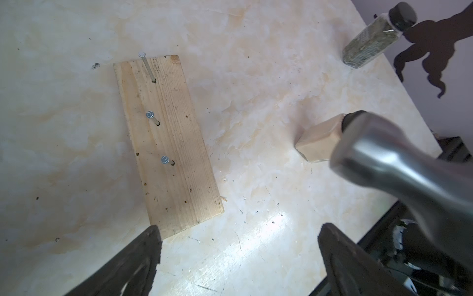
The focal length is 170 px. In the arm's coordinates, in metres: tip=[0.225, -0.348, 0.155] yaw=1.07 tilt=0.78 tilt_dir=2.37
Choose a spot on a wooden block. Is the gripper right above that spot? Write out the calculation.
Wooden block: at (181, 194)
Going straight down, the gripper lands at: (215, 213)
Error right in the image: about -0.040 m
Error up in the image: about 0.019 m
Image right, in the arm's axes = (cos(yaw), sin(yaw)) = (cos(1.07), sin(1.07)) = (0.480, 0.877)
Image up, in the arm's axes = (-sin(yaw), cos(yaw)) = (-0.877, 0.480)
Move = error right * image right + error up * image up = -0.040 * (0.480, 0.877) + 0.019 * (-0.877, 0.480) = (-0.036, -0.026) m
New position = tip + move = (0.225, -0.348) + (-0.036, -0.026) = (0.189, -0.374) m
Length of the move = sqrt((-0.036)^2 + (-0.026)^2) = 0.044 m
Lined up (within 0.02 m)? 0.044 >= 0.02, so no
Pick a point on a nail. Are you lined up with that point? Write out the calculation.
Nail: at (153, 79)
Going straight down, the gripper lands at: (215, 213)
Error right in the image: about -0.084 m
Error up in the image: about 0.149 m
Image right, in the arm's axes = (cos(yaw), sin(yaw)) = (cos(1.07), sin(1.07)) = (0.480, 0.877)
Image up, in the arm's axes = (-sin(yaw), cos(yaw)) = (-0.877, 0.480)
Move = error right * image right + error up * image up = -0.084 * (0.480, 0.877) + 0.149 * (-0.877, 0.480) = (-0.171, -0.002) m
New position = tip + move = (0.225, -0.348) + (-0.171, -0.002) = (0.054, -0.350) m
Length of the move = sqrt((-0.171)^2 + (-0.002)^2) = 0.171 m
Lined up (within 0.02 m)? 0.171 >= 0.02, so no
